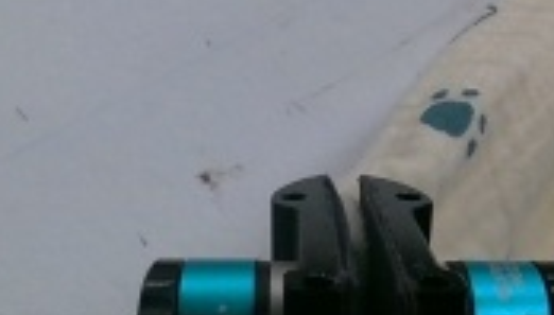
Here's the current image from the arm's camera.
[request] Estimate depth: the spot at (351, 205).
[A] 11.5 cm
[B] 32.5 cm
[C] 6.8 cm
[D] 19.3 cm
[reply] A
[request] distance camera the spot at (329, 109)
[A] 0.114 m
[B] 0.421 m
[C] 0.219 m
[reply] C
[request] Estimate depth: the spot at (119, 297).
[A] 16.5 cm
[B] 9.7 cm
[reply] A
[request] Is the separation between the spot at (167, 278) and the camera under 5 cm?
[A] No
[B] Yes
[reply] A
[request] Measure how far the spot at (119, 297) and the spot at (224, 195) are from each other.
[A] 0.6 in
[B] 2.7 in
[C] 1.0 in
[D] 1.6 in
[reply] D
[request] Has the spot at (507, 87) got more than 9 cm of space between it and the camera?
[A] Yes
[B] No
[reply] A
